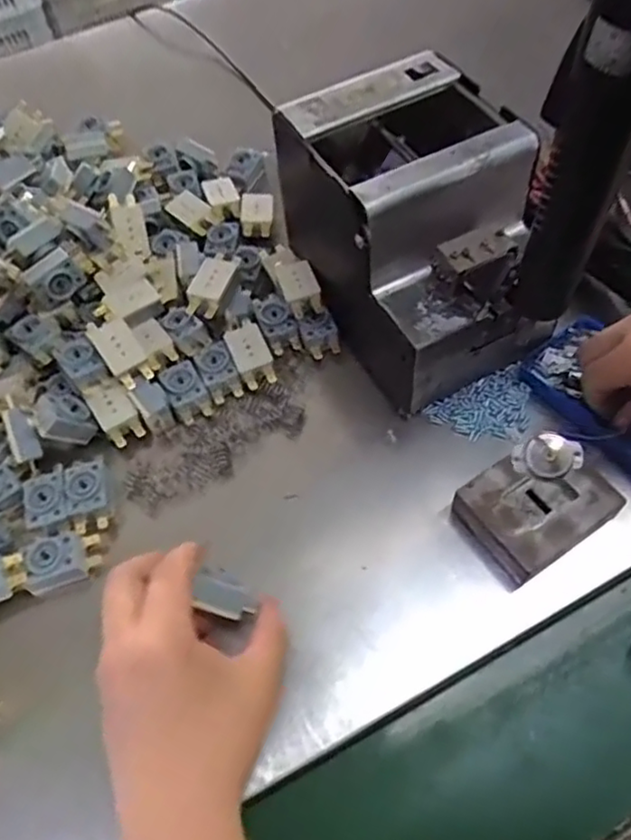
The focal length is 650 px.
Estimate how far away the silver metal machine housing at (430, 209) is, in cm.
43.8
